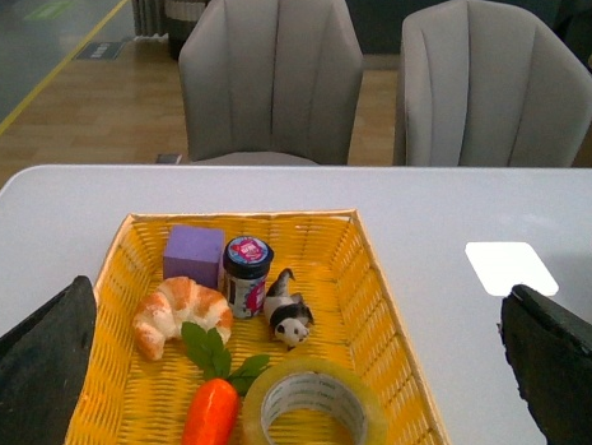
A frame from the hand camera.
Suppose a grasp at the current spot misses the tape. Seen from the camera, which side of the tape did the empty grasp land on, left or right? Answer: left
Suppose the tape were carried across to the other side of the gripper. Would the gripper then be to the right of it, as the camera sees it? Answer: yes
